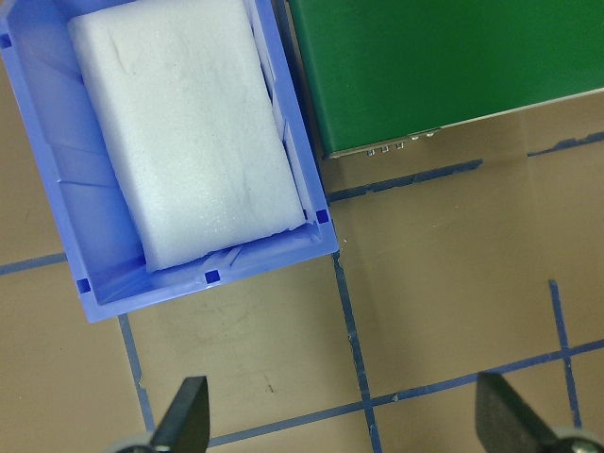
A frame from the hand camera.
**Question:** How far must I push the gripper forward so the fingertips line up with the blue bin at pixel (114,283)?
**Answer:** Approximately 20.5 cm.

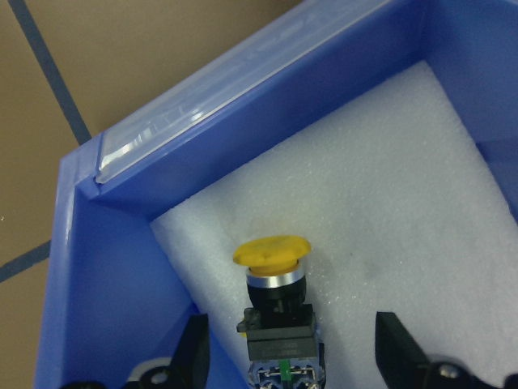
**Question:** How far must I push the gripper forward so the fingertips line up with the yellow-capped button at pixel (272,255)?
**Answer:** Approximately 2.0 cm.

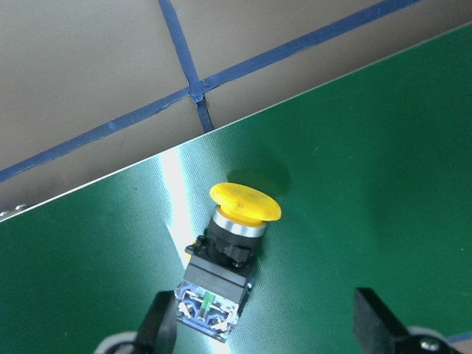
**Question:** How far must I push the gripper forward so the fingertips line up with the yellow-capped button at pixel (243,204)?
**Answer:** Approximately 2.7 cm.

